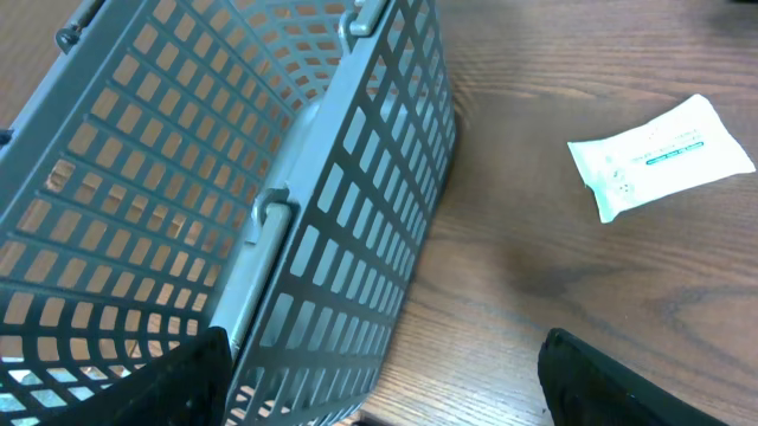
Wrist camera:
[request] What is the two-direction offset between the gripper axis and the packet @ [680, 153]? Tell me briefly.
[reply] It's 28.8 centimeters right and 3.7 centimeters down.
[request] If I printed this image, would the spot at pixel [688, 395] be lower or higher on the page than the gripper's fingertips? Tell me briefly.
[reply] In the image, the spot at pixel [688, 395] appears lower than the gripper's fingertips.
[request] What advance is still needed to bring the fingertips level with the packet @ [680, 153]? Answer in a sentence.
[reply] The forward offset of the packet @ [680, 153] from the gripper's fingertips along the approach axis is 28.5 centimeters.
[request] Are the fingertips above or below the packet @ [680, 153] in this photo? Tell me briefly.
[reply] The fingertips appear below the packet @ [680, 153] in the photo.
